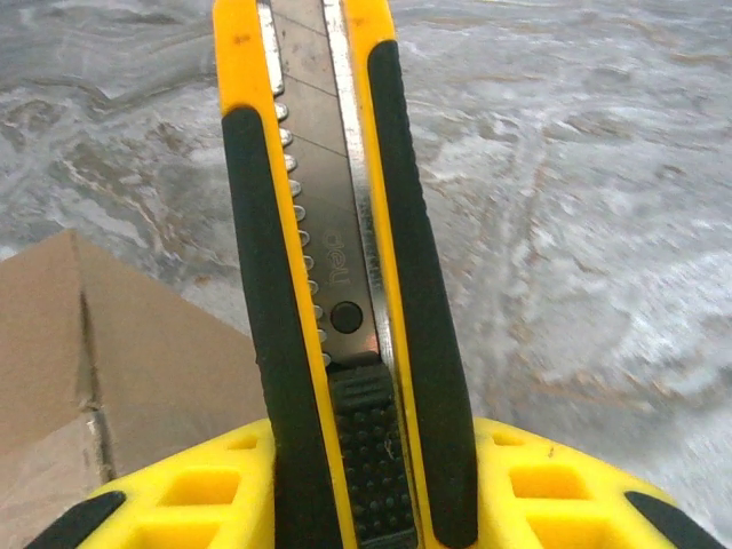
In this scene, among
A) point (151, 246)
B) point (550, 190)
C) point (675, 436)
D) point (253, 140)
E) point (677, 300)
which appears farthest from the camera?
point (151, 246)

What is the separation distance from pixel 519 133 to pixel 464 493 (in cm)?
26.5

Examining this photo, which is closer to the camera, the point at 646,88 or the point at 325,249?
the point at 325,249

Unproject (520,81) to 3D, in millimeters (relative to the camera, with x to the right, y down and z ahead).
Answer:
(105, -133, 304)

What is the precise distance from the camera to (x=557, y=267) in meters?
0.26

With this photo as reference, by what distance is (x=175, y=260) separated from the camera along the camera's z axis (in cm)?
29.1

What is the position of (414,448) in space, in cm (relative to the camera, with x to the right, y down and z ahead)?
(0.8, 2.9, 7.4)

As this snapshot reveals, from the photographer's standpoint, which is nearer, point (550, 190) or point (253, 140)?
point (253, 140)

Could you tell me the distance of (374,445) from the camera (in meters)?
0.08

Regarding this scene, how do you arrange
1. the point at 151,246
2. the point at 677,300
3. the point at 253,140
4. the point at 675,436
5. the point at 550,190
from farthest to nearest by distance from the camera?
the point at 151,246 → the point at 550,190 → the point at 677,300 → the point at 675,436 → the point at 253,140

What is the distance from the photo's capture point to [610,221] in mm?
262

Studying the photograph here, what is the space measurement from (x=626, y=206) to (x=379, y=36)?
0.24 m

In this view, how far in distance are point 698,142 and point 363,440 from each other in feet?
0.99

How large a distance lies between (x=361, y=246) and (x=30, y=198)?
0.35 m

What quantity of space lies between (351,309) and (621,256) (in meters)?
0.23

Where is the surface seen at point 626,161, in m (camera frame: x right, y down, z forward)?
(0.160, -0.070, 0.274)

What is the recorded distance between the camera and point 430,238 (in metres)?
0.07

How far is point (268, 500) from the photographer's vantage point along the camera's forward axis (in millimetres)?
67

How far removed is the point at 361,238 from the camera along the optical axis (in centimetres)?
8.1

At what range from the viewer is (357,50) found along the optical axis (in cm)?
7.3

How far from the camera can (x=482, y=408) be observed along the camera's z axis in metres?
0.24

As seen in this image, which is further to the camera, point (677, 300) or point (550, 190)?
point (550, 190)
